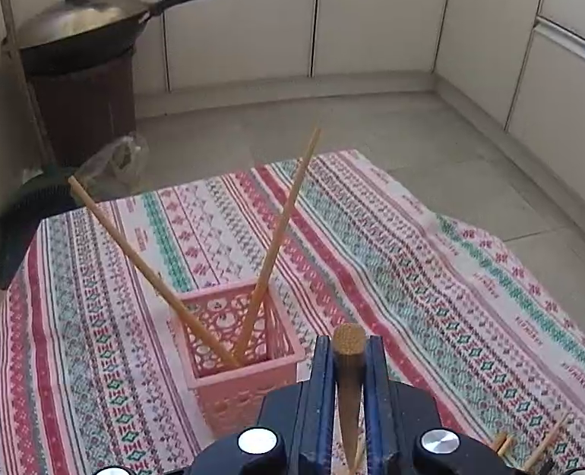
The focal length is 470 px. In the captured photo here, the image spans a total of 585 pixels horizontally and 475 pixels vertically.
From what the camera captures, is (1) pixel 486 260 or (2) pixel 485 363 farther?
(1) pixel 486 260

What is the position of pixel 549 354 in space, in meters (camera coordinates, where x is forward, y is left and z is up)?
(0.395, -0.247, -0.116)

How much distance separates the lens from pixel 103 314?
429mm

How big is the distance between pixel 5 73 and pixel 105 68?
12.35 inches

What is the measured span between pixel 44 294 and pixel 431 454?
1.581 feet

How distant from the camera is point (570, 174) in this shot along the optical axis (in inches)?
35.73

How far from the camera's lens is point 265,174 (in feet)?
1.961

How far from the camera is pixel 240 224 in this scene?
0.524 meters

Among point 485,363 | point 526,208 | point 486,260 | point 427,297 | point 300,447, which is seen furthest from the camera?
point 526,208

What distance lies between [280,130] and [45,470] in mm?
1039

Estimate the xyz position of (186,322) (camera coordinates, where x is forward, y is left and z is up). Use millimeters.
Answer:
(308, 72, -56)

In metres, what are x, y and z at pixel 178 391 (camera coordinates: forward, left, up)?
(0.376, 0.099, -0.129)

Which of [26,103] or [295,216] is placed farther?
[26,103]

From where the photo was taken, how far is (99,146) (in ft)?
3.192

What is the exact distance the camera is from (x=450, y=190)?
104.4 cm

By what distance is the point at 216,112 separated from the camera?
1274mm

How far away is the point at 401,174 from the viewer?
3.570 ft

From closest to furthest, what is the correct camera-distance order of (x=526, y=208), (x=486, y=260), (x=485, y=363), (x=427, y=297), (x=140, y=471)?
(x=140, y=471) → (x=485, y=363) → (x=427, y=297) → (x=486, y=260) → (x=526, y=208)

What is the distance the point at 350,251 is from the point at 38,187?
0.709 metres

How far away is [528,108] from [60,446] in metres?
1.117

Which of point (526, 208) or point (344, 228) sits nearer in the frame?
point (344, 228)

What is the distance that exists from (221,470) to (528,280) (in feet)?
1.595

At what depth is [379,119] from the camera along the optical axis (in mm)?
1285
